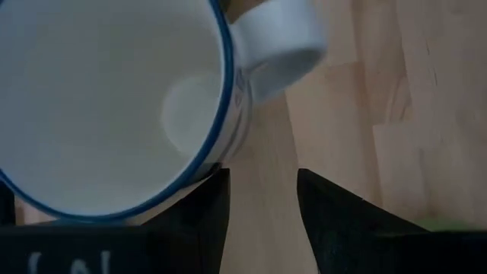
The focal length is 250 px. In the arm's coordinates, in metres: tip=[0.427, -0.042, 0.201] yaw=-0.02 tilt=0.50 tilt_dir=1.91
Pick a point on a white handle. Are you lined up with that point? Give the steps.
White handle: pixel (278, 31)
Spot straight below the gripper: (276, 178)
Error right in the picture ≈ 0.007 m
Error up in the picture ≈ 0.053 m
Picture right, in the arm's axes = (cos(yaw), sin(yaw)) = (cos(-0.02), sin(-0.02)) = (1.000, -0.020)
Picture up, in the arm's axes = (-sin(yaw), cos(yaw)) = (0.020, 1.000)
Move = error right × picture right + error up × picture up = 0.007 × (1.000, -0.020) + 0.053 × (0.020, 1.000) = (0.008, 0.053) m
New position = tip + move = (0.427, -0.042) + (0.008, 0.053) = (0.435, 0.011) m
Length of the move = √(0.008² + 0.053²) = 0.054 m
Lined up (within 0.02 m)? 0.054 ≥ 0.02, so no
